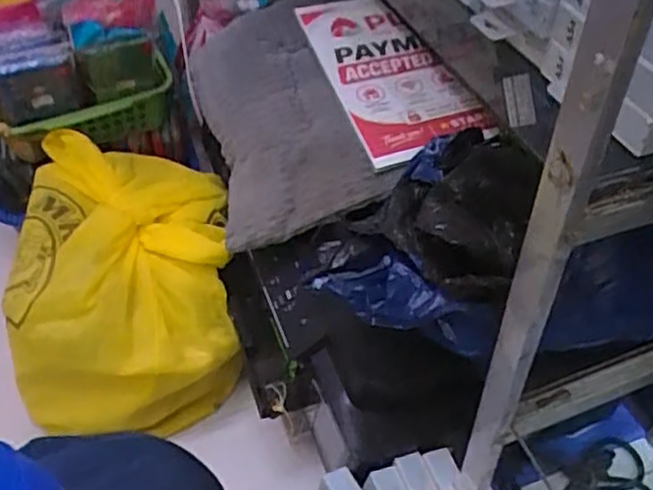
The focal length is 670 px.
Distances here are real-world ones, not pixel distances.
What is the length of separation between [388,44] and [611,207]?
1.771 ft

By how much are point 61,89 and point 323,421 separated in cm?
56.2

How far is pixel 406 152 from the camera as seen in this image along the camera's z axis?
69.7 centimetres

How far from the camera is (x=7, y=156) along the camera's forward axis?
38.25 inches

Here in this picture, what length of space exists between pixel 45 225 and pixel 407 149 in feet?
1.459

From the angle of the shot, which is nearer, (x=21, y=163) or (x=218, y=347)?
(x=218, y=347)

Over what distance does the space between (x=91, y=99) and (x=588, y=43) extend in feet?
2.629

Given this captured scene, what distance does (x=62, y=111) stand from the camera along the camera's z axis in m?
0.955

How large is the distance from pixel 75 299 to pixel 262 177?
9.75 inches

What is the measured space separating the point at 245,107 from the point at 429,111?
0.233 m

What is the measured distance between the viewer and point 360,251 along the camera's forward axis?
0.546 m

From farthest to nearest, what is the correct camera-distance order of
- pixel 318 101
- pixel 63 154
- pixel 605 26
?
pixel 63 154
pixel 318 101
pixel 605 26

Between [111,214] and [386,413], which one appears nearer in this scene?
[386,413]

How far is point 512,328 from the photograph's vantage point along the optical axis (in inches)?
17.23

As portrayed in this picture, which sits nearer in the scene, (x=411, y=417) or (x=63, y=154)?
(x=411, y=417)

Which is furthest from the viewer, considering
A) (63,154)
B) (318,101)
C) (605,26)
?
(63,154)

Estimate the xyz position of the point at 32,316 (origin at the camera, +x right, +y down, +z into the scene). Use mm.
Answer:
(-323, 78, 755)

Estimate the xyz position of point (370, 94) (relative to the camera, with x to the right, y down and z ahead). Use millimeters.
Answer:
(51, -174, 770)

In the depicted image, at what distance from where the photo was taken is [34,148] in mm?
916

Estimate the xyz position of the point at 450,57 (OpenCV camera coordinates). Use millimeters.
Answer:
(158, -238, 844)

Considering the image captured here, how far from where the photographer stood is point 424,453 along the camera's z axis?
0.626m

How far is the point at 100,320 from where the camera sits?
0.764 metres

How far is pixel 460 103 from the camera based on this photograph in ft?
2.535
